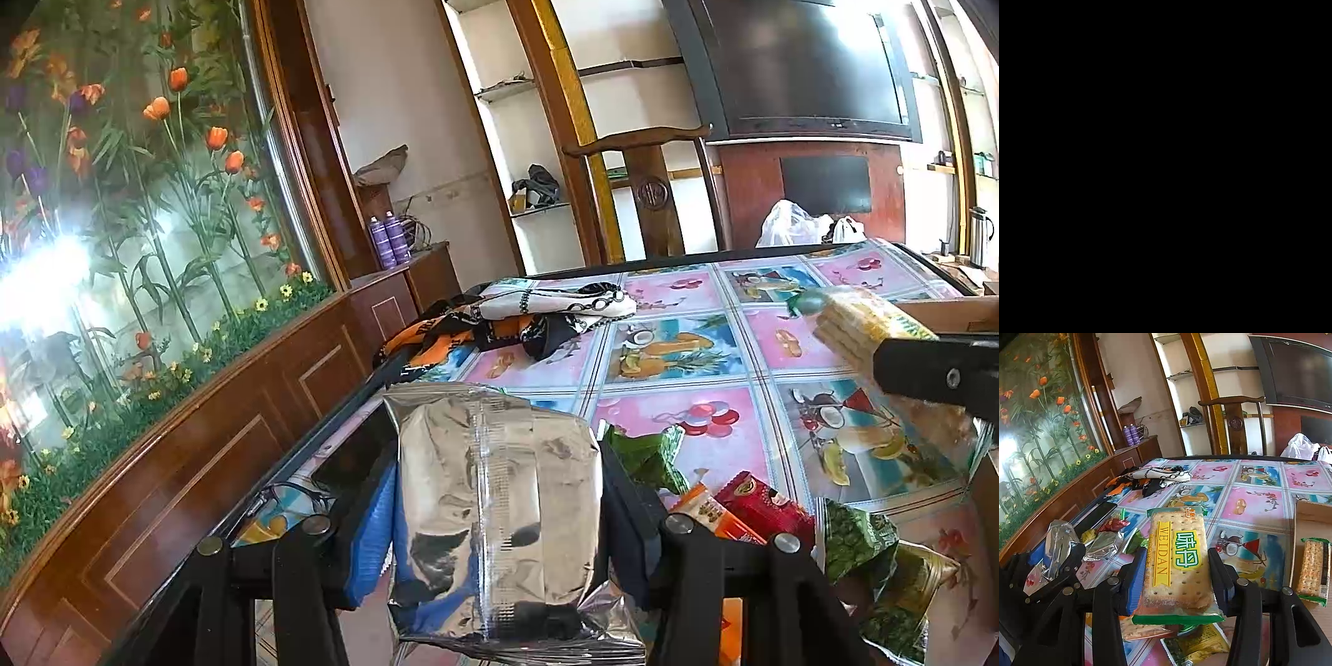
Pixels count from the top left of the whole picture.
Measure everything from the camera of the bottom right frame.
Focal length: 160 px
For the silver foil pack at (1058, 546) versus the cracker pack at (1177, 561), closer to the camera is the cracker pack.
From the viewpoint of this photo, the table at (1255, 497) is 311 millimetres away.
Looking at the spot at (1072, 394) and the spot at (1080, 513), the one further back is the spot at (1072, 394).
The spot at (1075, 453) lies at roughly 1175 millimetres from the camera.
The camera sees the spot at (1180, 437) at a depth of 1415 millimetres.
